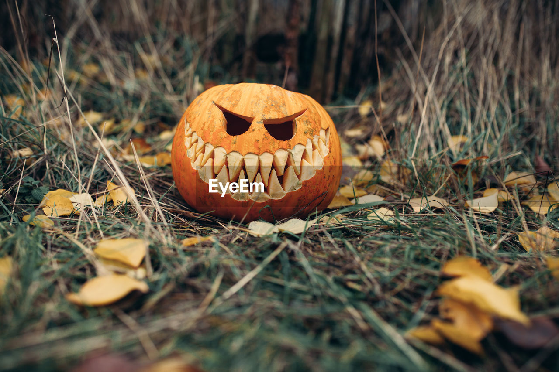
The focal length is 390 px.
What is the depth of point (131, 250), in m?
0.409
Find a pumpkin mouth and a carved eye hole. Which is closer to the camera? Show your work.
Pumpkin mouth: at (257, 165), depth ≈ 53.0 cm
Carved eye hole: at (282, 126), depth ≈ 59.8 cm
Compare the depths: 53.0 < 59.8
Closer to the camera: pumpkin mouth
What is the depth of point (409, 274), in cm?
41.7
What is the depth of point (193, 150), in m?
0.559
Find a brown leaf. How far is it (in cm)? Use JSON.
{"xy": [465, 268], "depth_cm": 39.1}
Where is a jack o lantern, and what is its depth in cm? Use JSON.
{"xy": [257, 153], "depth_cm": 52.5}
